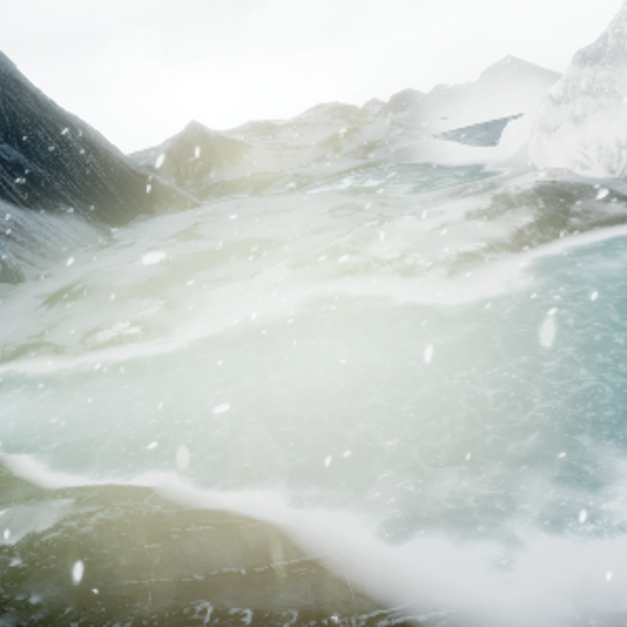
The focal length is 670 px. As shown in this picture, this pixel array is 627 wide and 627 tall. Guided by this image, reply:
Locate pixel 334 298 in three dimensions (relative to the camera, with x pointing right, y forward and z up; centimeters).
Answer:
(38, 1319, 38)

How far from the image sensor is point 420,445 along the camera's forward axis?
801 centimetres

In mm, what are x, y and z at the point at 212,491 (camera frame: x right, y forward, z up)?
(-1109, 7646, -1832)

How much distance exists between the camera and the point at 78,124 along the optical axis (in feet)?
96.9

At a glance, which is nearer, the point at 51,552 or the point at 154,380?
the point at 51,552

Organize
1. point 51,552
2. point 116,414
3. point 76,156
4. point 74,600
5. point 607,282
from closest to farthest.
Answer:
point 74,600 → point 51,552 → point 116,414 → point 607,282 → point 76,156

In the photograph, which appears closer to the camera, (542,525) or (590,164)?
(542,525)

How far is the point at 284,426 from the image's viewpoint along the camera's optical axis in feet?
29.9

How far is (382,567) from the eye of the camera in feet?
19.5

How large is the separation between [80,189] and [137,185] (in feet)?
11.1

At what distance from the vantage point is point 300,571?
19.1 ft

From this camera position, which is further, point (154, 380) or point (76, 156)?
point (76, 156)

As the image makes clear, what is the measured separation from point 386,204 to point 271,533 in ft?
50.4

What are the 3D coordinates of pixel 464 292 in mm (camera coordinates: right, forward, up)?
(2552, 11796, 458)

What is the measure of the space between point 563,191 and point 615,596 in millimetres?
11211

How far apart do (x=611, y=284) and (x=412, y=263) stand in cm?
368

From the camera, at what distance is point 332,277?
46.2 feet

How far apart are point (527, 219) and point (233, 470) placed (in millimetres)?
8900

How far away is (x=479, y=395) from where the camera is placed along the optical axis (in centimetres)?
884

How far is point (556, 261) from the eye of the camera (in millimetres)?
12680

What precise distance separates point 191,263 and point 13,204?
31.8 ft

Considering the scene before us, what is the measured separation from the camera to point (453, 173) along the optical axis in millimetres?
25166

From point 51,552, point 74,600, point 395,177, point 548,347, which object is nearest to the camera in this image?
point 74,600
